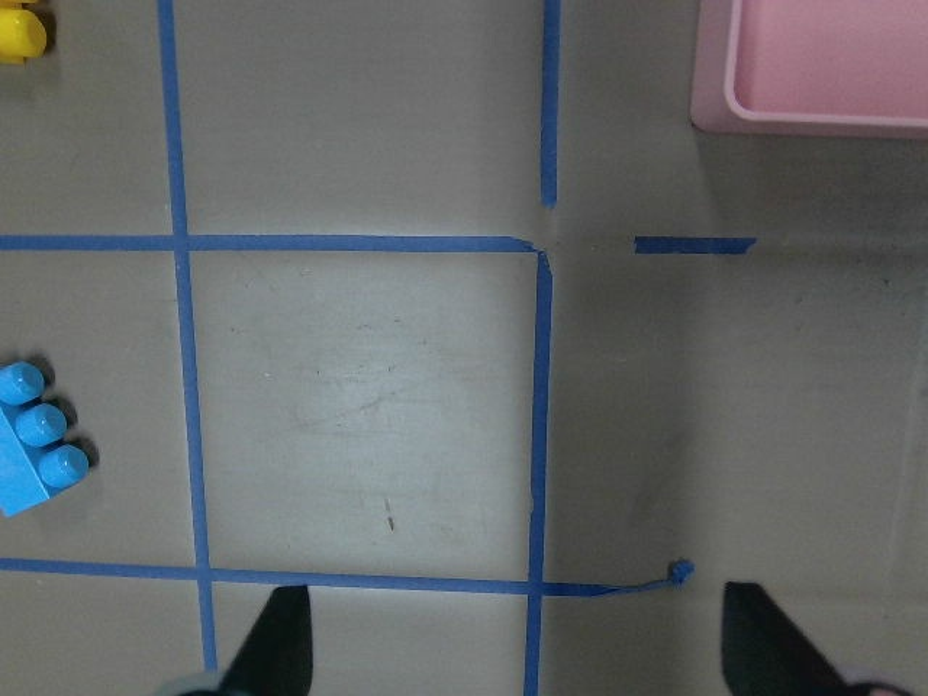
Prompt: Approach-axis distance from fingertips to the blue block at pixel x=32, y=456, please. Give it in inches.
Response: 11.2 inches

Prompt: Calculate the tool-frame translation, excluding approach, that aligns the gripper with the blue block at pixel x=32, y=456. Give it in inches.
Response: left: 12.1 inches and down: 1.8 inches

